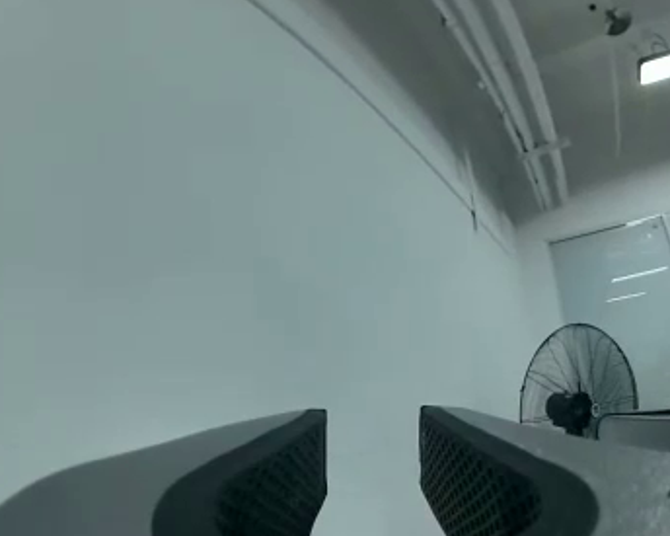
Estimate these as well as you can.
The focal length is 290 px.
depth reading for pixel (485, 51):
1.17m
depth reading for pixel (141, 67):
0.45m
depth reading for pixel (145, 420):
0.37m
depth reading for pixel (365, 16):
1.21m
